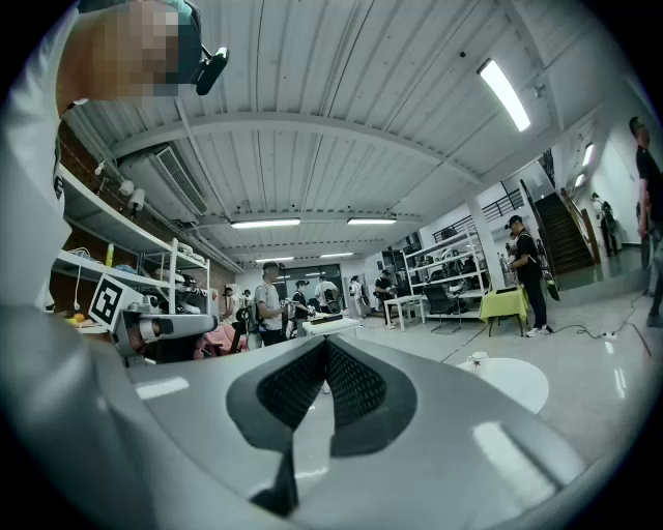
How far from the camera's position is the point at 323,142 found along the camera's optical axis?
5.457ft

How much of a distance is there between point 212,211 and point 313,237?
2745 mm

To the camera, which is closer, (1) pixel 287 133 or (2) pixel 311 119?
(2) pixel 311 119

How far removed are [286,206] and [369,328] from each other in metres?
3.918

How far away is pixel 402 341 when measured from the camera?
2.772m

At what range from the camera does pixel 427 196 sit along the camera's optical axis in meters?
3.085

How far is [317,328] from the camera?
182.5 centimetres

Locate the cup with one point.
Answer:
[477,360]

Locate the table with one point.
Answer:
[512, 384]

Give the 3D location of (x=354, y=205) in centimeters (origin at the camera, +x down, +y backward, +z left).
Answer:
(-118.6, -322.5, -59.7)

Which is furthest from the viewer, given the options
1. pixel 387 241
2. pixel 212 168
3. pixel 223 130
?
pixel 387 241

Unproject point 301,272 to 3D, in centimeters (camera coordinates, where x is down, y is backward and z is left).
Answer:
(45.9, -570.1, 93.0)

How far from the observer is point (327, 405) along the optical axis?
1353 millimetres

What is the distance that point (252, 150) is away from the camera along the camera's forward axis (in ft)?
5.193

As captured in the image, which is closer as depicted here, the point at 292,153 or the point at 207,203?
the point at 292,153

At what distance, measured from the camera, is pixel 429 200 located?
3.254 m

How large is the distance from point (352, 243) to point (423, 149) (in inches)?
158.55

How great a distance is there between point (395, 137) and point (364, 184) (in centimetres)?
107.3

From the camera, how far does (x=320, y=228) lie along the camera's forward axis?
404.2cm
